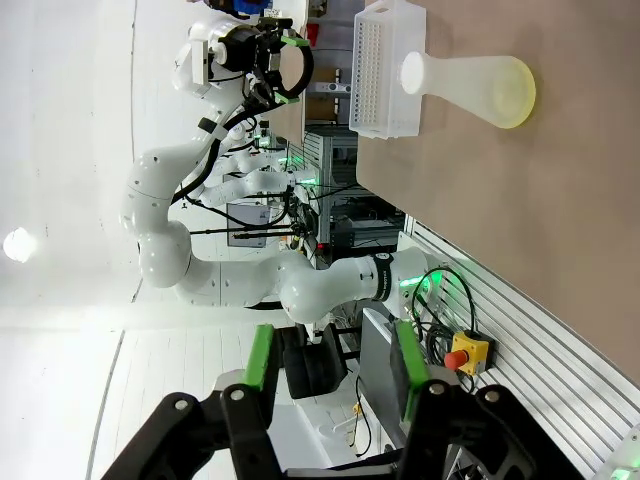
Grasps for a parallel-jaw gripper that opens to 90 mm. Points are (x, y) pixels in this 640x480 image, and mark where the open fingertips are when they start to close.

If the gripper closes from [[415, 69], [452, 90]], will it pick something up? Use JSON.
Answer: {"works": true}

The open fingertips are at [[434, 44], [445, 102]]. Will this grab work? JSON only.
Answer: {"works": true}

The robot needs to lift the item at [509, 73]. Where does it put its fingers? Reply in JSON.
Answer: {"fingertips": [[428, 101], [444, 56]]}

